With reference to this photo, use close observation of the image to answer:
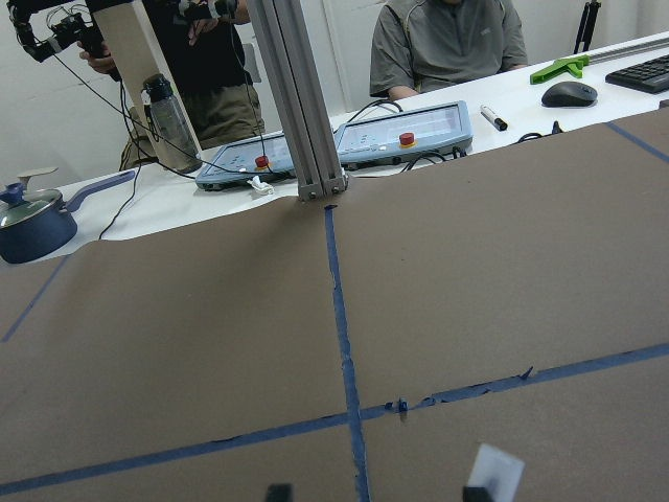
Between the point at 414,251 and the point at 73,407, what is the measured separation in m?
0.364

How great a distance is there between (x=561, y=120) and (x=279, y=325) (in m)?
0.788

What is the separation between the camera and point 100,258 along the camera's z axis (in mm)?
691

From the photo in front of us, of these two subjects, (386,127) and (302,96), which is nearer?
(302,96)

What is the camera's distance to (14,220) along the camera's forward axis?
96.4 centimetres

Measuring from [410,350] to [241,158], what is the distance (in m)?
0.834

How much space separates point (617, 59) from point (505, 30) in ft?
1.509

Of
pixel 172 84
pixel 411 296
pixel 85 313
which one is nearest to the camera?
pixel 411 296

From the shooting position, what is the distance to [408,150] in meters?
0.948

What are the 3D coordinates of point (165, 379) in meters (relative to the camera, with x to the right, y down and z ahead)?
(-0.156, 0.119, 0.444)

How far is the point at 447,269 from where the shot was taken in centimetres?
48.3

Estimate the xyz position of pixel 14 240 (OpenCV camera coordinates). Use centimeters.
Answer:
(-64.4, -1.9, 96.5)

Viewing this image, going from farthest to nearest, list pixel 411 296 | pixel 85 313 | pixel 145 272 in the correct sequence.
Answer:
1. pixel 145 272
2. pixel 85 313
3. pixel 411 296

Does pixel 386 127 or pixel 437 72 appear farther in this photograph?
pixel 437 72

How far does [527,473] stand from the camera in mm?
295

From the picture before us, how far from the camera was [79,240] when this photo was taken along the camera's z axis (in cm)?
102.6

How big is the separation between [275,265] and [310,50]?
25.8 centimetres

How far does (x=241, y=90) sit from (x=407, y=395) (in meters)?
1.323

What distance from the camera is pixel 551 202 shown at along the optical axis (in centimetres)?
54.1

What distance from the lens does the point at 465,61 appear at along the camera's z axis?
153.0 cm

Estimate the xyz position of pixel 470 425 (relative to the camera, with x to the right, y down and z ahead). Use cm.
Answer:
(9.3, 12.1, 33.2)

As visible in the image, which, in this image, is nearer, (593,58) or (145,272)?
(145,272)

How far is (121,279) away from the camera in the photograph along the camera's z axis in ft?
2.047
